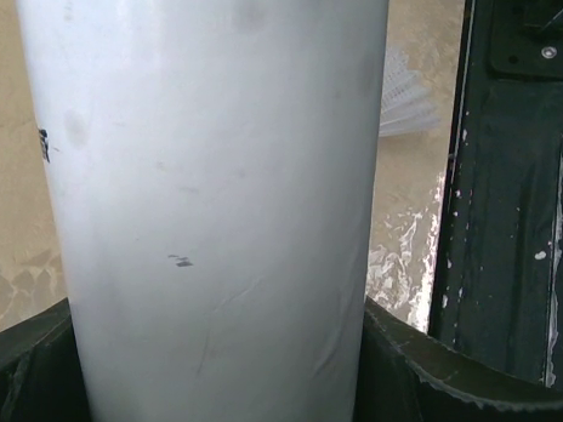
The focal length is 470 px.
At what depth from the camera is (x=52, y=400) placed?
8.8 cm

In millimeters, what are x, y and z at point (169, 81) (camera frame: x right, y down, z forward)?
(-15, -17, 61)

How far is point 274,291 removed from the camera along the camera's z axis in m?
0.074

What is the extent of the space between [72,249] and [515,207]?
298mm

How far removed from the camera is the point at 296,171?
6.9cm

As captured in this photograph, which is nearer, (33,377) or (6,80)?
(33,377)

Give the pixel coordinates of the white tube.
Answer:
[211, 194]

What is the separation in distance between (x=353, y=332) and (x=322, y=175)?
1.42 inches

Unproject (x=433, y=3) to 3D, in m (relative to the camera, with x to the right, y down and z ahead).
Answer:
(0.115, -0.158, 0.362)

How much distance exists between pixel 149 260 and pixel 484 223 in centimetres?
28.4

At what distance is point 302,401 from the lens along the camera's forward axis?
0.085m

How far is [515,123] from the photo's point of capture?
1.070ft

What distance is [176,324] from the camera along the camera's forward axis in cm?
7.3

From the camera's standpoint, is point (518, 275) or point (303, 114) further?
point (518, 275)

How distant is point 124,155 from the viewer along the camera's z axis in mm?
65

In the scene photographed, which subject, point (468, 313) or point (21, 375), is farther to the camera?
point (468, 313)

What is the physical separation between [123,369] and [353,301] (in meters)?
0.042

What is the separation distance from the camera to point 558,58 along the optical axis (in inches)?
13.00
